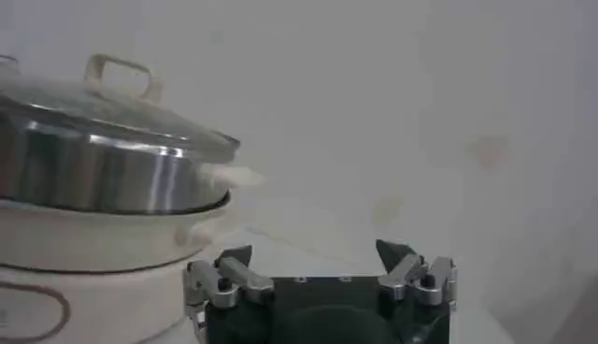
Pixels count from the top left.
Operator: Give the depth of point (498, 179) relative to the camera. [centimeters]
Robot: 60.2 centimetres.
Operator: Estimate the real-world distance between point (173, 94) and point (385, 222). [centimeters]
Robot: 57.4 centimetres.
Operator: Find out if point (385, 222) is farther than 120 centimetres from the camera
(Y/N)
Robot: N.
